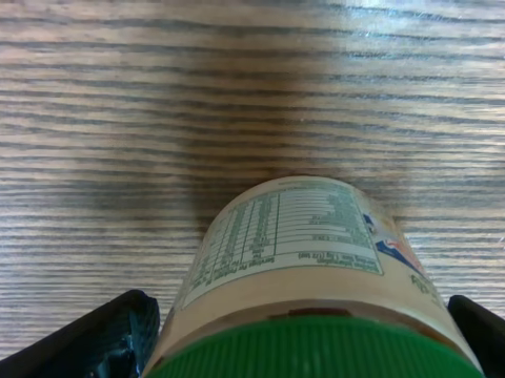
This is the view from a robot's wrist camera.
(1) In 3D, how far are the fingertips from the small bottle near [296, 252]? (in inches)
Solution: 1.3in.
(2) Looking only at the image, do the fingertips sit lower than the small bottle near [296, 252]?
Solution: Yes.
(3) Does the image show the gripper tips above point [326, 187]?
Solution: No.
